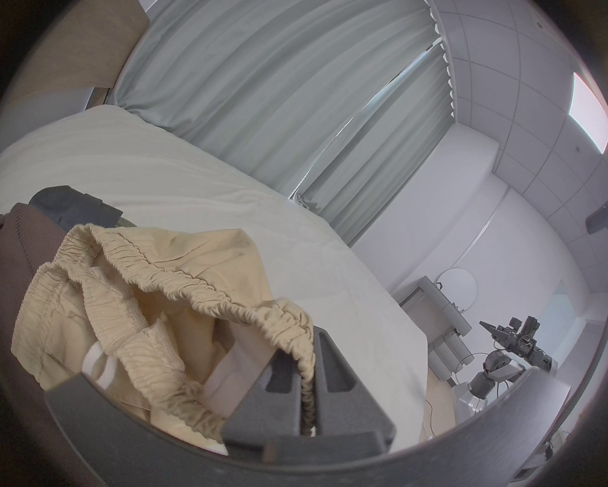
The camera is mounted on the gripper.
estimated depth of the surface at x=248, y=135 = 894 mm
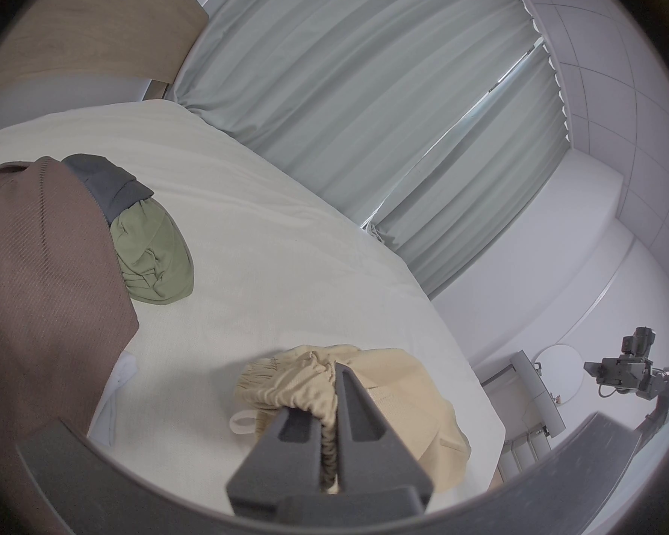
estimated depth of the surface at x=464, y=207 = 1428 mm
